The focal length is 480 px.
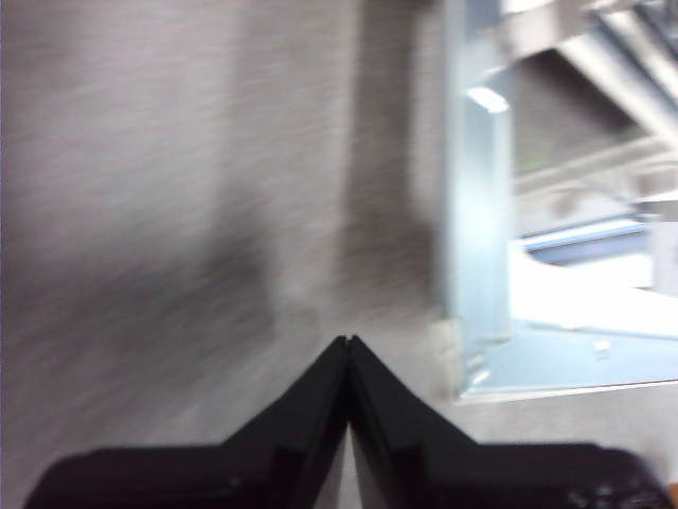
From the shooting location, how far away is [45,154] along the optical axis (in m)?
0.113

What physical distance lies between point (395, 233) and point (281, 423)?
4.47 inches

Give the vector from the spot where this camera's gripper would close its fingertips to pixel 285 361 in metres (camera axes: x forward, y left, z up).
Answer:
(0.026, 0.020, -0.003)

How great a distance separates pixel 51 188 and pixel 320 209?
7.9cm

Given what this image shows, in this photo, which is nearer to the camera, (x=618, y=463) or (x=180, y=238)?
(x=618, y=463)

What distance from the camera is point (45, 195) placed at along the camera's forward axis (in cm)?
11.2

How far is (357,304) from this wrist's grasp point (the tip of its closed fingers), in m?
0.050

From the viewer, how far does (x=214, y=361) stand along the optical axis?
5.30 inches

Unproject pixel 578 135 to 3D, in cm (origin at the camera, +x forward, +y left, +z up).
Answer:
(29.7, -14.2, 7.4)

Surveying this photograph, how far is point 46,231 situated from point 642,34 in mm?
262

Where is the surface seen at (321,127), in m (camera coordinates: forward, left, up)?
(0.169, 0.009, 0.045)

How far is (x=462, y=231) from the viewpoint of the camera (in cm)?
19.0

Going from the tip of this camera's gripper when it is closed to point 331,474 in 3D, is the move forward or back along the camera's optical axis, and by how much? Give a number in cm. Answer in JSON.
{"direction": "back", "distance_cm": 2.7}

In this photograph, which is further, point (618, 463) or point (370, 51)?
point (370, 51)

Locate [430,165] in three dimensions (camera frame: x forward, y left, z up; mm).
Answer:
(206, -36, 38)

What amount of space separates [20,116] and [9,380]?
0.195 ft

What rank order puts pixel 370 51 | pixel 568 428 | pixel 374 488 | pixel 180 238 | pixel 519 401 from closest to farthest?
pixel 374 488 < pixel 180 238 < pixel 370 51 < pixel 519 401 < pixel 568 428

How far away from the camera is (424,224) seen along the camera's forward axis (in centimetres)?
19.9

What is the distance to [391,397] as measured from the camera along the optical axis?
9.4 cm

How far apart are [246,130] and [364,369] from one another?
84mm

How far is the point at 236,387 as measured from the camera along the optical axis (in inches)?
5.44

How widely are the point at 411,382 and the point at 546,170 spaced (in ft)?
0.502

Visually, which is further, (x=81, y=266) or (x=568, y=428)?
(x=568, y=428)

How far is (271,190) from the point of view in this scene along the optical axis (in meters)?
0.153

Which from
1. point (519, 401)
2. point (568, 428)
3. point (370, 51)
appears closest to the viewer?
point (370, 51)

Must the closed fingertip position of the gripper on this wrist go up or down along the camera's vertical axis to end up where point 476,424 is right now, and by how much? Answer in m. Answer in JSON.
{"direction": "down", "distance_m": 0.043}

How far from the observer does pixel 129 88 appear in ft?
0.418
